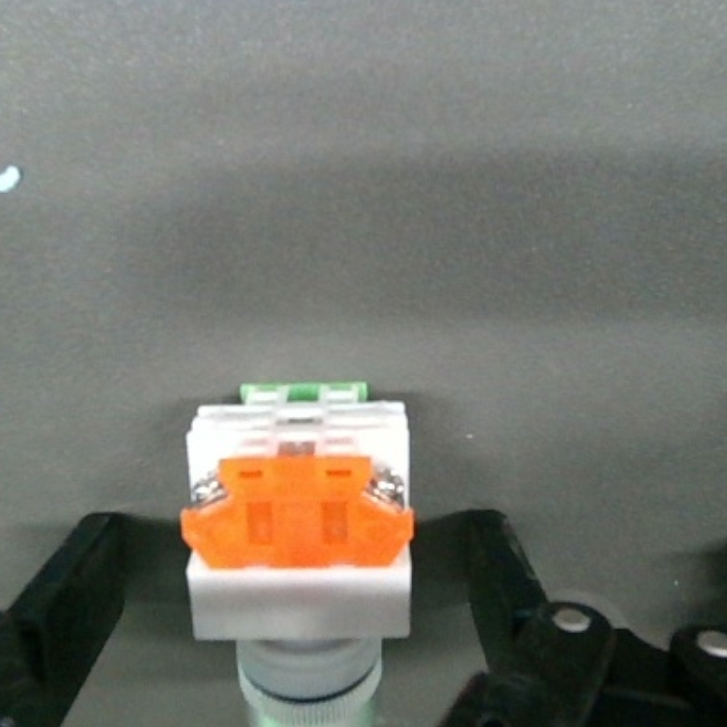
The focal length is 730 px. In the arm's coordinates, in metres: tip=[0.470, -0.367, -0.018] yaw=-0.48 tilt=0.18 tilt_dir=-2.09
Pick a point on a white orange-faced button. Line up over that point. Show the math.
White orange-faced button: at (297, 522)
Where the gripper would land: (295, 569)
Gap right in the picture ≈ 0.005 m
Gap up in the picture ≈ 0.039 m
Picture right, in the arm's axes = (cos(yaw), sin(yaw)) = (cos(-0.48), sin(-0.48)) = (0.887, -0.462)
Picture up, in the arm's axes = (-sin(yaw), cos(yaw)) = (0.462, 0.887)
Move = gap right * picture right + gap up * picture up = 0.005 * (0.887, -0.462) + 0.039 * (0.462, 0.887) = (0.022, 0.032) m
Target = tip + move = (0.470, -0.367) + (0.022, 0.032) = (0.492, -0.335) m
Distance to move = sqrt(0.022^2 + 0.032^2) = 0.039 m
Lined up before the move (within 0.02 m)? 0.039 >= 0.02, so no
